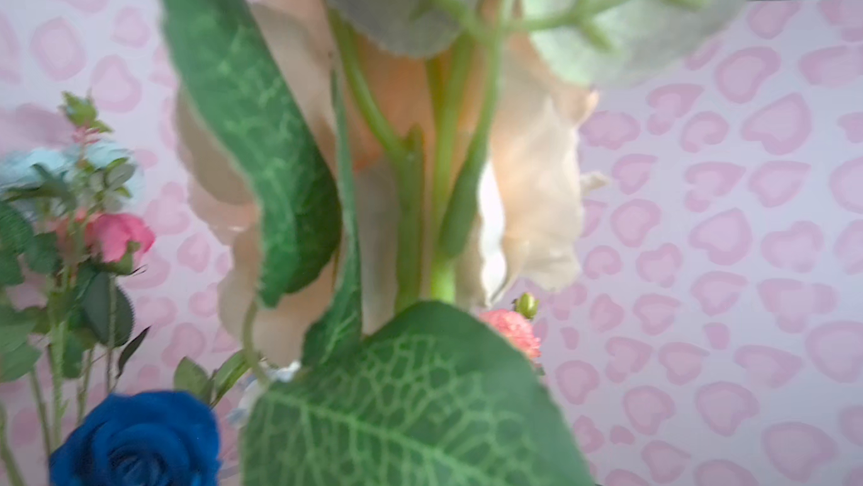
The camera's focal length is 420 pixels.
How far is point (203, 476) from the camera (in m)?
0.18
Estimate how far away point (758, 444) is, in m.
0.58
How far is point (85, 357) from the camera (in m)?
0.43
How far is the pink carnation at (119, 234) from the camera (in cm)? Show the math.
Actual span ≈ 4.6 cm
Edges: (116, 261), (123, 213)
Apparent span = √((123 - 116)² + (261 - 213)²) = 49 px
Distance from the camera = focal length · actual span / apparent span = 420 · 4.6 / 49 = 39.4 cm
